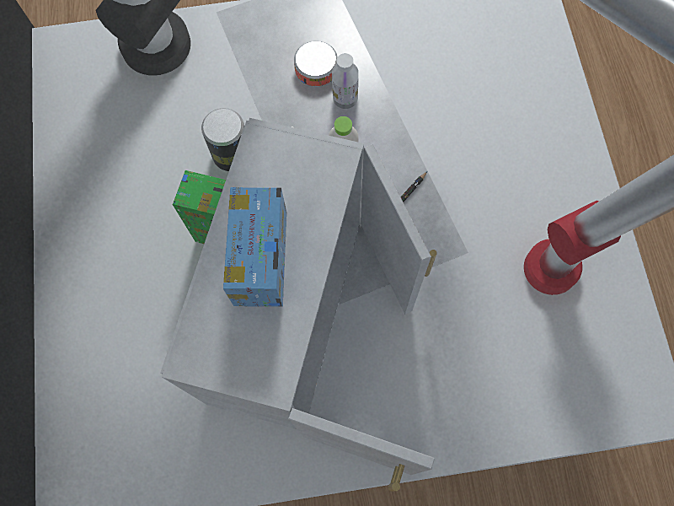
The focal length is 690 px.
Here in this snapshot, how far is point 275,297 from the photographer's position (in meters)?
0.86

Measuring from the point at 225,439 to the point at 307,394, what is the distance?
15.2 centimetres

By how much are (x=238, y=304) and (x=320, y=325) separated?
31.8cm

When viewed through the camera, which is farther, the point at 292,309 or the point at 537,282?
the point at 537,282

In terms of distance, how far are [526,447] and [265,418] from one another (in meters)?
0.43

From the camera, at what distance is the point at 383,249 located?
114.3cm

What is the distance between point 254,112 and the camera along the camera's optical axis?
4.389 ft

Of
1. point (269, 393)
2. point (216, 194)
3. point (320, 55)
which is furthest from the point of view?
point (320, 55)

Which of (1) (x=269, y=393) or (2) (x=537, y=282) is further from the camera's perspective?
(2) (x=537, y=282)

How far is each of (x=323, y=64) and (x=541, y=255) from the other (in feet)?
1.78

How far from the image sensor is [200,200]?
1091 millimetres

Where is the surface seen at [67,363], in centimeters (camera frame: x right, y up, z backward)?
(-45.9, -18.9, -118.5)

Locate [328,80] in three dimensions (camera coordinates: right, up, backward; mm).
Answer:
(-15, 334, -1344)

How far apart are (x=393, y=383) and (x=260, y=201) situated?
17.93 inches

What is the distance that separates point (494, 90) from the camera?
1345 mm

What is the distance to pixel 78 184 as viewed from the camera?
50.96 inches

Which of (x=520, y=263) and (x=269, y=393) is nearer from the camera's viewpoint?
(x=269, y=393)

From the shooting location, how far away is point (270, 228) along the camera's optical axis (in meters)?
0.85

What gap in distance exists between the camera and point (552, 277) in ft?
3.87

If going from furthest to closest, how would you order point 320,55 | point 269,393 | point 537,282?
point 320,55
point 537,282
point 269,393

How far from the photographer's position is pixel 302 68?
132.7 cm

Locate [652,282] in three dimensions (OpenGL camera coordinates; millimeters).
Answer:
(866, -82, -1905)

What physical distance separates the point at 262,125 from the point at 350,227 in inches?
12.53
